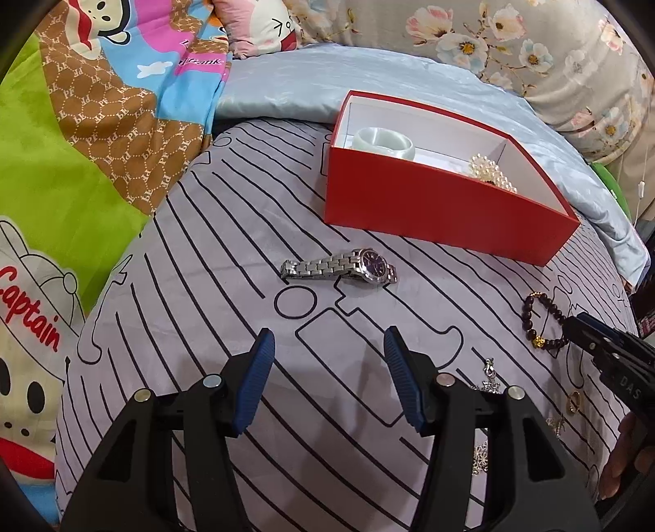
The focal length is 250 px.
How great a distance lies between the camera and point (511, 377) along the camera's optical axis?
126mm

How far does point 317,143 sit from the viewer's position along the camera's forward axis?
26.8cm

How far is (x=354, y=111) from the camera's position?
0.272m

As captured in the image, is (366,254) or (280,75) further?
(280,75)

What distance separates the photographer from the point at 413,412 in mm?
68

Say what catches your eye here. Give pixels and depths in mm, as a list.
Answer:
- lilac sheet (205, 287): 149 mm

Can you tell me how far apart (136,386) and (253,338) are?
0.269 feet

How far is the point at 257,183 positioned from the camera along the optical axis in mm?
216

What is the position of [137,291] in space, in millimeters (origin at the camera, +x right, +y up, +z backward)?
(-133, -18, -139)

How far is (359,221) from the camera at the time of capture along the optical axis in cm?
18.7

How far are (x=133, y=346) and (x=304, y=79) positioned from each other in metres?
0.454

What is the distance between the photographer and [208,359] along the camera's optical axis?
0.123 metres

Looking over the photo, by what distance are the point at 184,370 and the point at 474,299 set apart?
7.73 inches

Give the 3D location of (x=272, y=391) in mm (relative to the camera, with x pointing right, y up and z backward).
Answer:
(-29, -66, -118)

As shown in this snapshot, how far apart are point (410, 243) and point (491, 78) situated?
3.725 ft

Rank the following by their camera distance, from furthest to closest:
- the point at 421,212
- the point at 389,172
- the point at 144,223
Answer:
1. the point at 144,223
2. the point at 421,212
3. the point at 389,172

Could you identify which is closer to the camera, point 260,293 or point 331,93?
point 260,293

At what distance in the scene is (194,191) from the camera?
0.206 m
